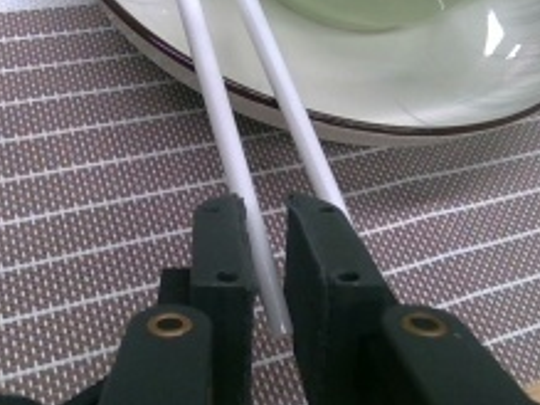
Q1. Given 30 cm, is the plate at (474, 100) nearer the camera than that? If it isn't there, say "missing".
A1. Yes

